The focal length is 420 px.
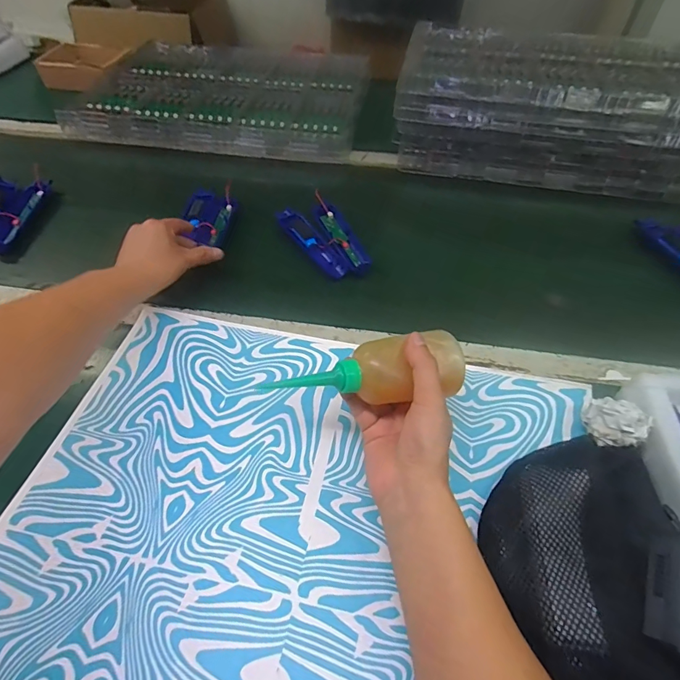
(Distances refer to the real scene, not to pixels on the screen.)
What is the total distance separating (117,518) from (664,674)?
433 millimetres

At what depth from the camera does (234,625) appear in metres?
0.33

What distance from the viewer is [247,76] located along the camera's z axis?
3.055ft

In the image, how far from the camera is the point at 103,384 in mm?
469

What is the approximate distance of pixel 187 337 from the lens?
19.89 inches

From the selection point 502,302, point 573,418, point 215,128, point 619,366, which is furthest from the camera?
point 215,128

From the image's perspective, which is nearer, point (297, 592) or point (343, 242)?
point (297, 592)

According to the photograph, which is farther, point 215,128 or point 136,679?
point 215,128

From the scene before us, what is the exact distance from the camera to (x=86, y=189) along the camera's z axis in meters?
0.73

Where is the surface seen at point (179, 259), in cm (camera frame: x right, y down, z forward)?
(-18.9, -9.5, 49.4)

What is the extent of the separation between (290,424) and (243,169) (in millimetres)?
540

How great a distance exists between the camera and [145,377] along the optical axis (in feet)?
1.56

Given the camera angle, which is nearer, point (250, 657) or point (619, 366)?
point (250, 657)

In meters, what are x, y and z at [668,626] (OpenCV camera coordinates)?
(0.222, 0.193, 0.284)

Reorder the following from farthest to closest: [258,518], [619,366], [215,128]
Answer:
[215,128] > [619,366] > [258,518]

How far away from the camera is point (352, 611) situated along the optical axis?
338mm

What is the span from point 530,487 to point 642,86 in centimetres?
76.0

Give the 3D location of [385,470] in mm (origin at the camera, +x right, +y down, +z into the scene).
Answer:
(38, 108, 347)

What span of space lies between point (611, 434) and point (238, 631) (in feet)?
1.24

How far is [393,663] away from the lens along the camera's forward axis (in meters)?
0.32

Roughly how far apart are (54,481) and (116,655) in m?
0.17

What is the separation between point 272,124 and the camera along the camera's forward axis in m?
0.80

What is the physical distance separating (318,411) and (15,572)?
0.29 m
